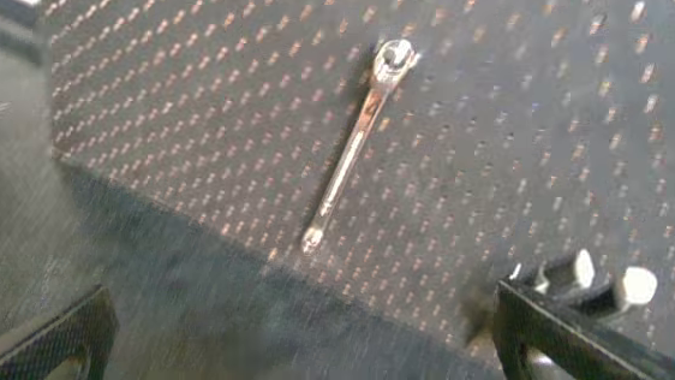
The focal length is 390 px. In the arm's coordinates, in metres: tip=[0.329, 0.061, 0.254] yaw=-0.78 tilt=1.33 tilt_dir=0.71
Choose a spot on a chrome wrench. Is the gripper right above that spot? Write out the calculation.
Chrome wrench: pixel (395, 59)
Where the gripper would land: below the picture
Offset right in the picture ≈ 0.059 m
Offset up in the picture ≈ 0.186 m
Picture right, in the arm's axes = (cos(yaw), sin(yaw)) = (cos(-0.78), sin(-0.78)) = (0.711, -0.703)
Picture up, in the arm's axes = (-sin(yaw), cos(yaw)) = (0.703, 0.711)
Move = offset right × picture right + offset up × picture up = 0.059 × (0.711, -0.703) + 0.186 × (0.703, 0.711) = (0.173, 0.091) m
New position = tip + move = (0.329, 0.061) + (0.173, 0.091) = (0.502, 0.152) m
Length of the move = √(0.173² + 0.091²) = 0.195 m
Lined up (within 0.02 m)? 0.195 ≥ 0.02, so no
